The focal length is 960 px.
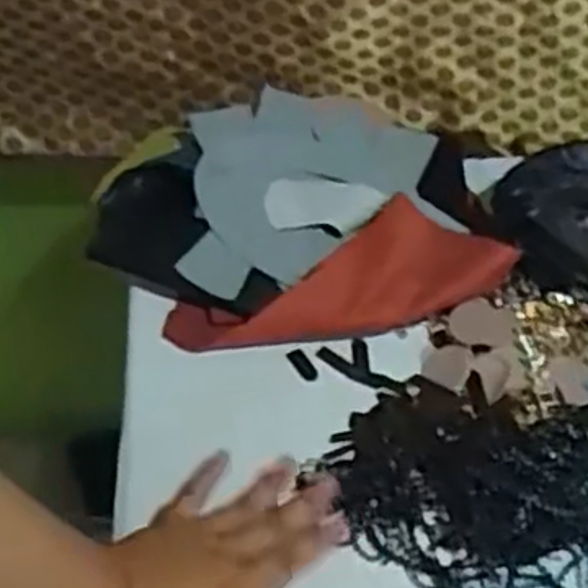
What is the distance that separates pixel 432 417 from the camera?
0.692 metres

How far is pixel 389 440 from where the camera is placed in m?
0.686

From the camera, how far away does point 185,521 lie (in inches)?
24.74

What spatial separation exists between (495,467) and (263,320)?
0.190 m

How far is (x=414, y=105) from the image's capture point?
90.5 cm

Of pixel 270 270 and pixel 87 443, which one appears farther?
pixel 87 443

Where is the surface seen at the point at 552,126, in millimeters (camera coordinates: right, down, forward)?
(247, -161, 919)

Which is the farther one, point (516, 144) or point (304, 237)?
point (516, 144)

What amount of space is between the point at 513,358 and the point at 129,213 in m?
0.313

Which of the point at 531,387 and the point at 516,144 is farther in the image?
the point at 516,144

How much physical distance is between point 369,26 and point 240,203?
0.201m

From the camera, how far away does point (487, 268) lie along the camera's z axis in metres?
0.720

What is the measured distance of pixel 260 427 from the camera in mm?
700

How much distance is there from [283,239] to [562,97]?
1.056ft

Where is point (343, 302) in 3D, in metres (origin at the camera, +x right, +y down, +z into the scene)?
(0.036, 0.005, 0.727)

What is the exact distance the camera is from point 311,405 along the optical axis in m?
0.710

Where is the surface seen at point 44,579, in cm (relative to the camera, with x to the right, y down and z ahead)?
(-13.0, 14.6, 51.8)

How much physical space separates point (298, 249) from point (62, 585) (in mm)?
325

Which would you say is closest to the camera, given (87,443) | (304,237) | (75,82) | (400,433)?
(400,433)

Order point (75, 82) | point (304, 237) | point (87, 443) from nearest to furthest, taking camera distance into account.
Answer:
point (304, 237) → point (75, 82) → point (87, 443)

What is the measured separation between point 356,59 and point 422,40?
2.41 inches

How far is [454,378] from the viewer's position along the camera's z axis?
27.90 inches

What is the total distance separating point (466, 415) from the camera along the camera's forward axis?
2.272 feet
